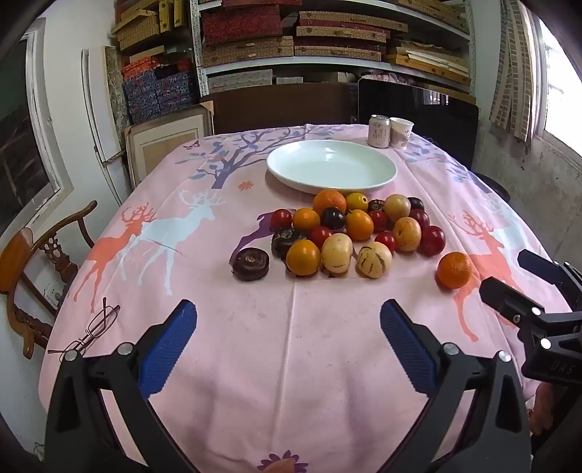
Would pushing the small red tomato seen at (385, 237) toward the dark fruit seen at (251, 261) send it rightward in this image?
no
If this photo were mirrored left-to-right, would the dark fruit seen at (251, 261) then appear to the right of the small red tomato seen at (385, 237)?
yes
